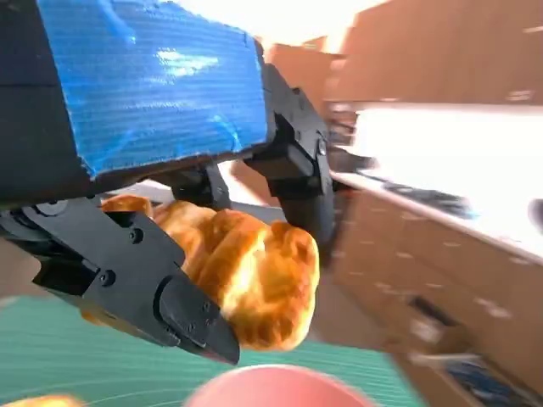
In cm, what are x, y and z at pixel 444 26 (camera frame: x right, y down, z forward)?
(106.3, -109.6, 201.4)

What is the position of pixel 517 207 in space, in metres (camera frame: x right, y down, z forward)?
(1.234, 0.007, 1.642)

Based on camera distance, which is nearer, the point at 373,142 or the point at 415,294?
the point at 415,294

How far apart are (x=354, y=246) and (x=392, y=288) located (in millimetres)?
432

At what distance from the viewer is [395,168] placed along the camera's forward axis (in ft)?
7.787

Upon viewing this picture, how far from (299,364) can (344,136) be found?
2556mm

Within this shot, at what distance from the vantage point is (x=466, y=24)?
1.884m

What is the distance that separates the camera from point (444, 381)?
1.300m

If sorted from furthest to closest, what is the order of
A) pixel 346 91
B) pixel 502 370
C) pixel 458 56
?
pixel 346 91 > pixel 458 56 > pixel 502 370

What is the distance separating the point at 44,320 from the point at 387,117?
8.340 feet

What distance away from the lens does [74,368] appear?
35.6 centimetres

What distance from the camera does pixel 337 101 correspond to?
284.9 cm

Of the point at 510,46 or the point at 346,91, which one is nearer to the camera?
the point at 510,46

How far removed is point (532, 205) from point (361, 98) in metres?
1.416

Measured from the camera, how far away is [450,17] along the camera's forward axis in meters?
1.982

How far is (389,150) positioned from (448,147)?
0.475m

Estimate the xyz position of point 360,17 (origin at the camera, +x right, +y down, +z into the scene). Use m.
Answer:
(0.746, -1.567, 2.741)

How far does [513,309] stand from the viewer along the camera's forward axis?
1.359 meters

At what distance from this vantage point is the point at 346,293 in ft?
7.494

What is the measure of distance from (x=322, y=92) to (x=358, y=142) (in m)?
0.586

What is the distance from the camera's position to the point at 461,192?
1.907 m

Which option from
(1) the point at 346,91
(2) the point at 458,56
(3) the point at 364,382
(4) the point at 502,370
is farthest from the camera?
(1) the point at 346,91

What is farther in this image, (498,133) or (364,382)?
(498,133)
